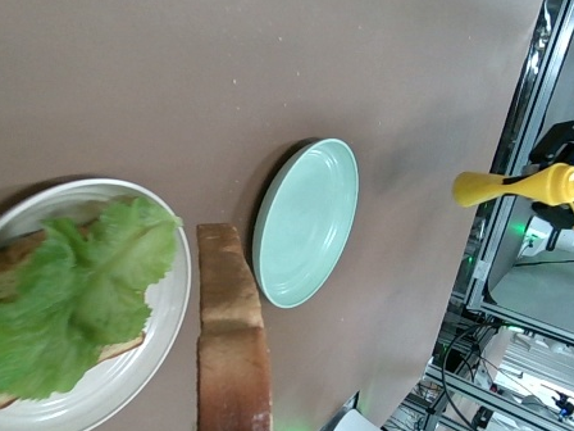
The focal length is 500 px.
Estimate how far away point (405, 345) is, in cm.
126.1
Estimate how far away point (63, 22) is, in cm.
28.7
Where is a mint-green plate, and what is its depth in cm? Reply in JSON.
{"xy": [308, 205], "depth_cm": 58.4}
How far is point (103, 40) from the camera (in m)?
0.31
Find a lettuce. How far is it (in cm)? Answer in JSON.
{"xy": [28, 345], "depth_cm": 30.7}
